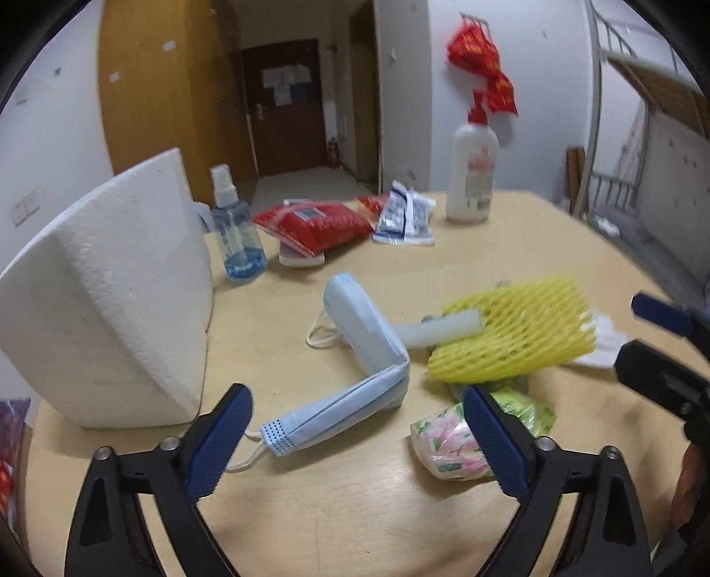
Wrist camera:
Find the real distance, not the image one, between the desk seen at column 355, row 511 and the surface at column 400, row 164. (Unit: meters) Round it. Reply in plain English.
Going straight from the desk seen at column 355, row 511 to the surface at column 400, row 164 covers 2.07 m.
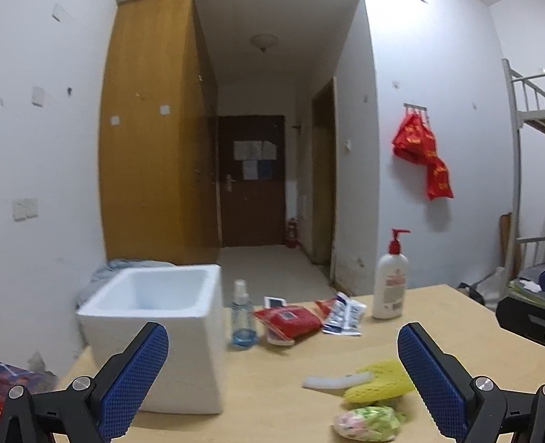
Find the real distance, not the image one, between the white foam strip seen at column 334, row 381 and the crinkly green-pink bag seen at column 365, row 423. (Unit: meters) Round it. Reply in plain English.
Going straight from the white foam strip seen at column 334, row 381 to the crinkly green-pink bag seen at column 365, row 423 covers 0.10 m.
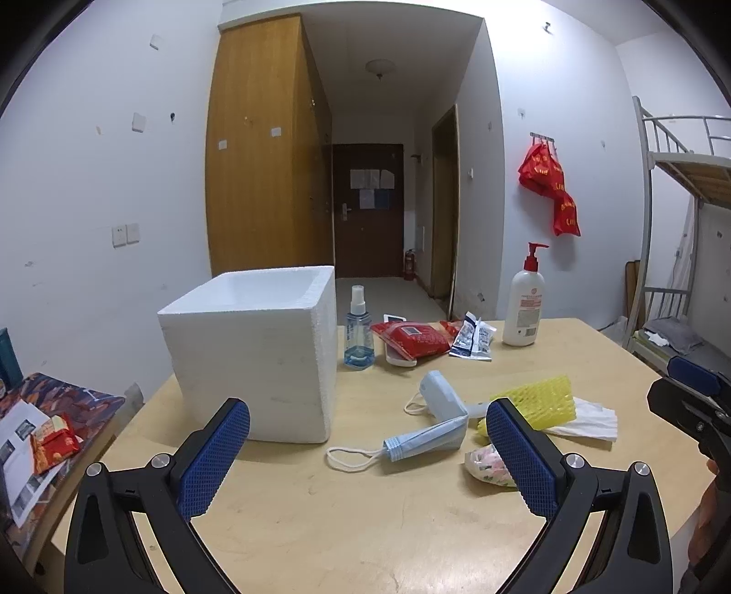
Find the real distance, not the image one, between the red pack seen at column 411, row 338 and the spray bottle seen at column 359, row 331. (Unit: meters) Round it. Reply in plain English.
Going straight from the red pack seen at column 411, row 338 to the spray bottle seen at column 359, row 331 covers 0.08 m.
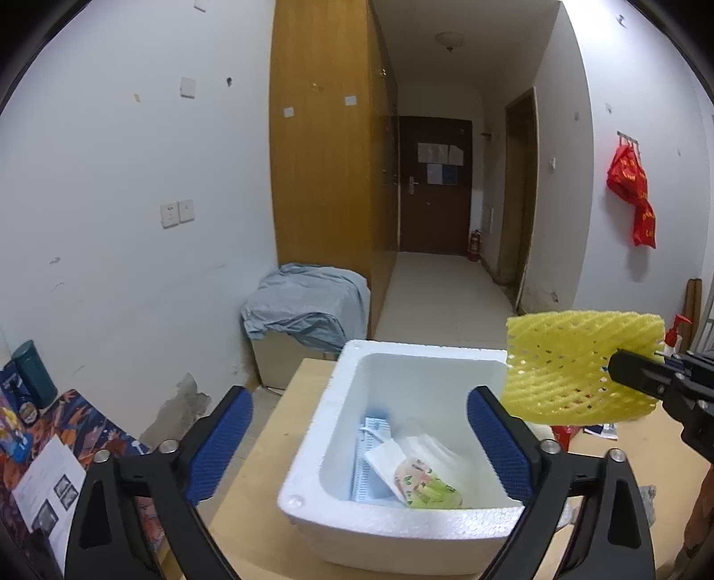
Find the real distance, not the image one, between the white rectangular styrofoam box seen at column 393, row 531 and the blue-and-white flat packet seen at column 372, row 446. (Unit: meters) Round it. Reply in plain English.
Going straight from the white rectangular styrofoam box seen at column 393, row 531 to the blue-and-white flat packet seen at column 372, row 446 covers 0.15 m.
